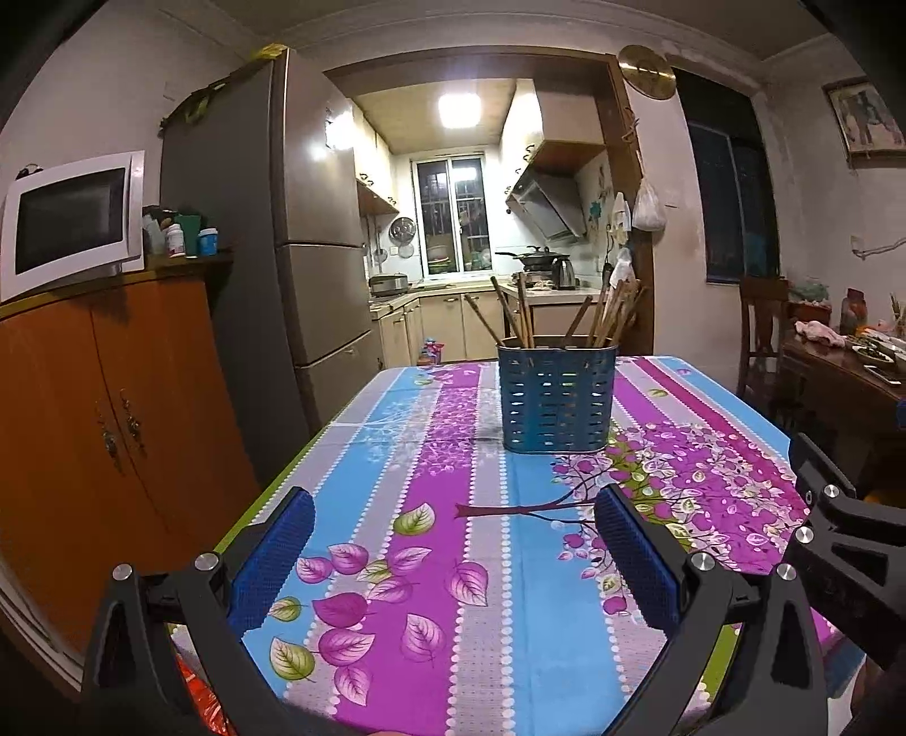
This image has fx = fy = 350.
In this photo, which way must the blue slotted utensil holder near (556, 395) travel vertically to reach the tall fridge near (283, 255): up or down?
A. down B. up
B.
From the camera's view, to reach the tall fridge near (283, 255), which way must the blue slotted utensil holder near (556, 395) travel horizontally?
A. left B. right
A.
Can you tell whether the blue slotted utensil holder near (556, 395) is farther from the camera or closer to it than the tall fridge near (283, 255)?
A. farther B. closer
B.
